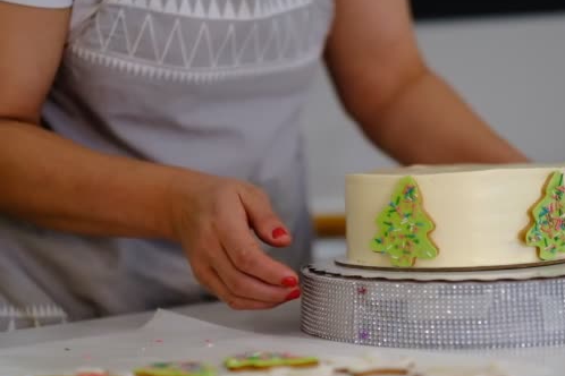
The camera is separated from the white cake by 1.46 meters.
